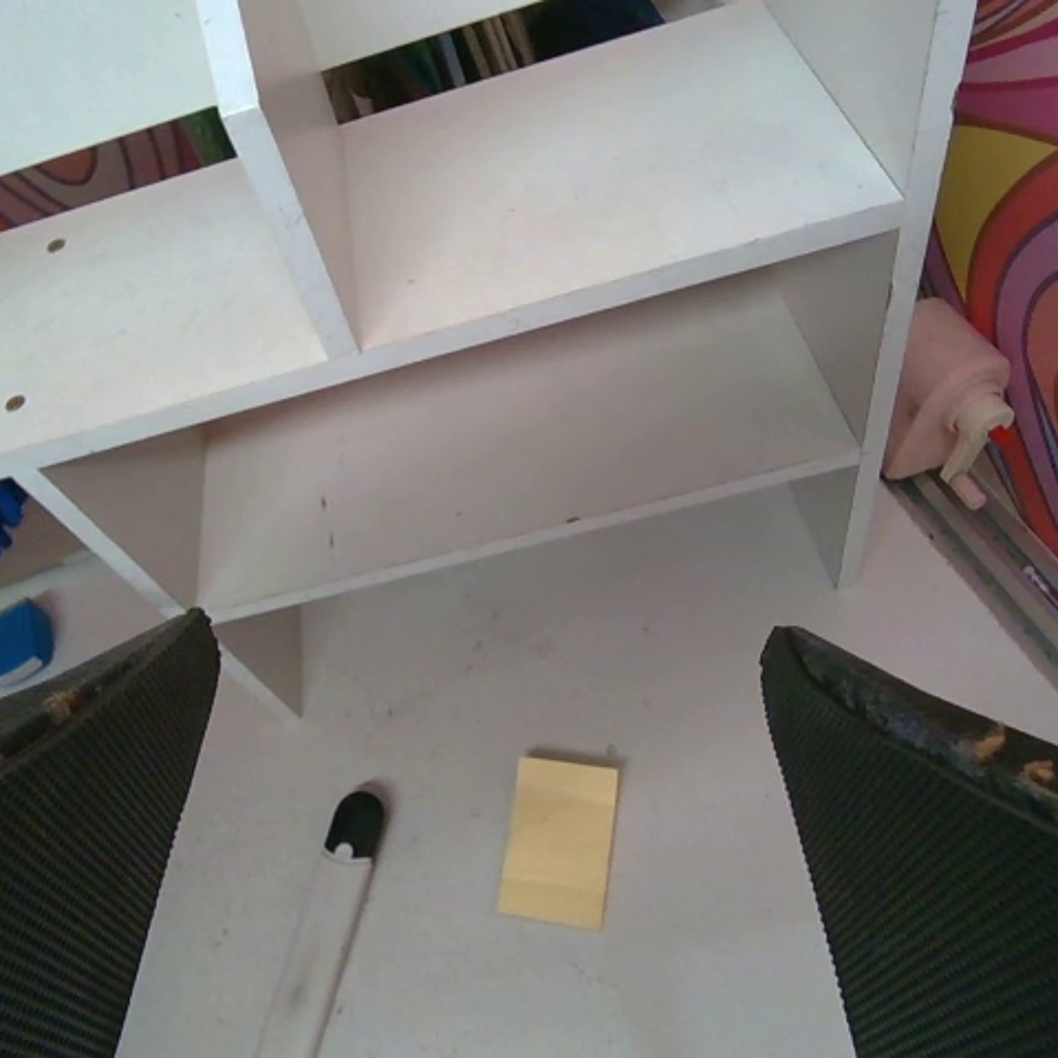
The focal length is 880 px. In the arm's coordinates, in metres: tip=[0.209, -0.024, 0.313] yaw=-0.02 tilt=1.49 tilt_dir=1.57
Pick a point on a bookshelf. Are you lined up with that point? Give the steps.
Bookshelf: pixel (596, 287)
Where the gripper would land if it went straight down: (655, 955)
Error right in the image: about 0.018 m (as if seen from straight overhead; perspective puts the point's pixel left of the landing spot)
Error up in the image: about 0.158 m
Image right, in the arm's axes = (cos(yaw), sin(yaw)) = (cos(-0.02), sin(-0.02)) = (1.000, -0.020)
Image up, in the arm's axes = (-sin(yaw), cos(yaw)) = (0.020, 1.000)
Move = error right * image right + error up * image up = 0.018 * (1.000, -0.020) + 0.158 * (0.020, 1.000) = (0.021, 0.158) m
New position = tip + move = (0.209, -0.024) + (0.021, 0.158) = (0.230, 0.134) m
Distance to move = sqrt(0.021^2 + 0.158^2) = 0.159 m
Lined up (within 0.02 m)? 0.159 >= 0.02, so no
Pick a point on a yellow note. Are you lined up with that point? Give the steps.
Yellow note: pixel (567, 803)
Where the gripper would land if it went straight down: (655, 955)
Error right in the image: about -0.037 m
Error up in the image: about 0.070 m
Image right, in the arm's axes = (cos(yaw), sin(yaw)) = (cos(-0.02), sin(-0.02)) = (1.000, -0.020)
Image up, in the arm's axes = (-sin(yaw), cos(yaw)) = (0.020, 1.000)
Move = error right * image right + error up * image up = -0.037 * (1.000, -0.020) + 0.070 * (0.020, 1.000) = (-0.036, 0.071) m
New position = tip + move = (0.209, -0.024) + (-0.036, 0.071) = (0.173, 0.047) m
Distance to move = sqrt((-0.036)^2 + 0.071^2) = 0.080 m
Lined up (within 0.02 m)? 0.080 >= 0.02, so no
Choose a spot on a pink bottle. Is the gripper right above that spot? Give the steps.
Pink bottle: pixel (948, 413)
Where the gripper would land if it went straight down: (655, 955)
Error right in the image: about 0.182 m
Error up in the image: about 0.252 m
Image right, in the arm's axes = (cos(yaw), sin(yaw)) = (cos(-0.02), sin(-0.02)) = (1.000, -0.020)
Image up, in the arm's axes = (-sin(yaw), cos(yaw)) = (0.020, 1.000)
Move = error right * image right + error up * image up = 0.182 * (1.000, -0.020) + 0.252 * (0.020, 1.000) = (0.187, 0.248) m
New position = tip + move = (0.209, -0.024) + (0.187, 0.248) = (0.396, 0.224) m
Distance to move = sqrt(0.187^2 + 0.248^2) = 0.311 m
Lined up (within 0.02 m)? 0.311 >= 0.02, so no
